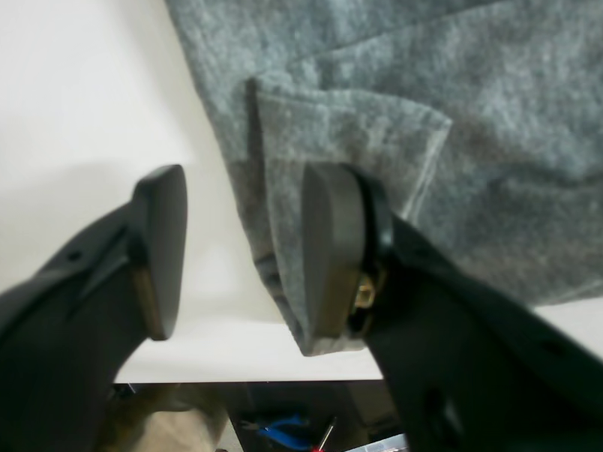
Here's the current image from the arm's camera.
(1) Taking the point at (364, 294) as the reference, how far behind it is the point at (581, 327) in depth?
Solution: 6.2 cm
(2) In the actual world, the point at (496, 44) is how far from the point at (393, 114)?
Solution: 3.2 cm
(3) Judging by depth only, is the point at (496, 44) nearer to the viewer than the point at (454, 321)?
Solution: no
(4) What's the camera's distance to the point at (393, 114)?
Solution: 13.0 cm
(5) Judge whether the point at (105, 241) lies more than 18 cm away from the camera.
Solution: no
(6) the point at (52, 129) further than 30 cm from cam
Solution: no
